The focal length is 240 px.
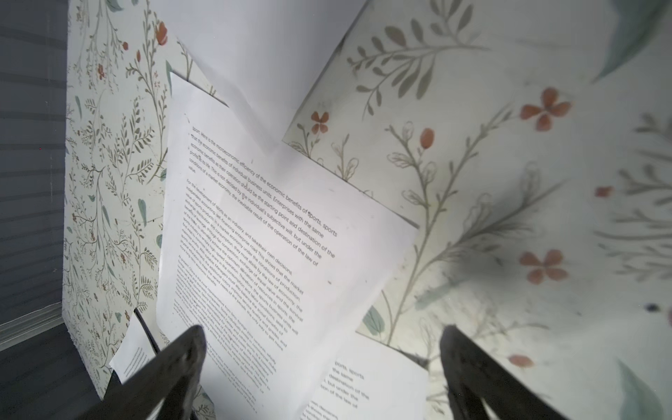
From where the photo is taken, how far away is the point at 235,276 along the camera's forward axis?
0.200 metres

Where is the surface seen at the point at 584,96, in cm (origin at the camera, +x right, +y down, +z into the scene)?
(8.5, -3.3, 7.7)

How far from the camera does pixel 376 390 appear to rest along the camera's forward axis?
0.478 ft

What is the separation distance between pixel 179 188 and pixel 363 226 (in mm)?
179

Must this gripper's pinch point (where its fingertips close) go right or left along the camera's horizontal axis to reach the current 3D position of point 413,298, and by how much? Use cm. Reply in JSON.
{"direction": "right", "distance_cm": 4.7}

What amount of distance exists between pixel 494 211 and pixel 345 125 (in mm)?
76

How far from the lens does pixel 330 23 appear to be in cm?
11.4

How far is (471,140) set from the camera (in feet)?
0.311

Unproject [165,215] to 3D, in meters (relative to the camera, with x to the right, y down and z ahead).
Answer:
(-0.162, 0.010, 0.240)

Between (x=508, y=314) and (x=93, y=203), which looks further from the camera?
(x=93, y=203)

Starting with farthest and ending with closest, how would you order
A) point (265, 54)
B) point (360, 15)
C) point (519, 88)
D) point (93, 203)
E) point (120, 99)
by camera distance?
point (93, 203) → point (120, 99) → point (265, 54) → point (360, 15) → point (519, 88)

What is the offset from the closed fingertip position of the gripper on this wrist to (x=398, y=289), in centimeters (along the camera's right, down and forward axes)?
(4.0, -0.8, 3.0)

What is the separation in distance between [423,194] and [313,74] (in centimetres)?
8.1

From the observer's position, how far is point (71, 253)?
47.4 centimetres

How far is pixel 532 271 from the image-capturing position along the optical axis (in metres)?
0.093

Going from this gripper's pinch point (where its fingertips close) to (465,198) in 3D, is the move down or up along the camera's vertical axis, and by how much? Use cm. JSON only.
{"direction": "up", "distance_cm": 5.3}

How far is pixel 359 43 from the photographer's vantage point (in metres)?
0.109

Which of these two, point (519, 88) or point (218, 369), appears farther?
point (218, 369)

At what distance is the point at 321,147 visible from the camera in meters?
0.131

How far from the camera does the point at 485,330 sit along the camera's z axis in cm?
10.6

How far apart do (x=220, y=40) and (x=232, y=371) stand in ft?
0.888

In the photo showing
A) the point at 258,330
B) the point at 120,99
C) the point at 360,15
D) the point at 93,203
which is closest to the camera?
the point at 360,15

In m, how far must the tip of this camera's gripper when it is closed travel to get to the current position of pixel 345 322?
0.058

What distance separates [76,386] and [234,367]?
2.634 feet

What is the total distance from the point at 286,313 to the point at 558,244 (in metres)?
0.157

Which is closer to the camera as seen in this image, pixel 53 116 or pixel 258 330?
pixel 258 330

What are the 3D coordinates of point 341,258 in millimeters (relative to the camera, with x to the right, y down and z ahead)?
(10, 30, 139)
